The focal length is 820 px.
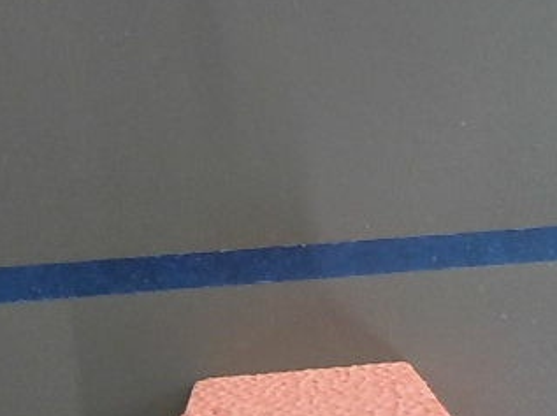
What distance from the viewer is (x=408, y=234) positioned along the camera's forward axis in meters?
0.227

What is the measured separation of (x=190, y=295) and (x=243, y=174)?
3.6 centimetres

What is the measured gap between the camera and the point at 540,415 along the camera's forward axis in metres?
0.229

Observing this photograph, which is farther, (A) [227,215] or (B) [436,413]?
(A) [227,215]

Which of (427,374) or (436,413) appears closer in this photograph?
(436,413)

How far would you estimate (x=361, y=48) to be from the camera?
8.88 inches

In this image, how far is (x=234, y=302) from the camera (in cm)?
22.7

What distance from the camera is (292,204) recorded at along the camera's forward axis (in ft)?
0.744

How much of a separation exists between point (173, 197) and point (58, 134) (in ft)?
0.116

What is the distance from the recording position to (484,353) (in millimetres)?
228

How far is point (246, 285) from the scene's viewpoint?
22.7 cm

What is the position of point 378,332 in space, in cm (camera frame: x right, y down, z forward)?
(2.8, 3.5, 22.8)

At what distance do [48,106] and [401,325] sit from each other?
115 mm

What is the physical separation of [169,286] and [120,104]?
5.2 centimetres

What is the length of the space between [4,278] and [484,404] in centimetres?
13.7

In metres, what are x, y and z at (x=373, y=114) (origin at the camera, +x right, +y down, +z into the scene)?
(0.027, -0.026, 0.226)

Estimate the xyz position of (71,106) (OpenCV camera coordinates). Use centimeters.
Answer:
(-5.7, -2.8, 22.5)

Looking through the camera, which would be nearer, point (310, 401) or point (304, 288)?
point (310, 401)

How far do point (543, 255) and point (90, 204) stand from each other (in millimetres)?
127

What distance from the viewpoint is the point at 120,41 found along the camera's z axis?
0.738 feet

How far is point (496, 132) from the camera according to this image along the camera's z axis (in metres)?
0.227
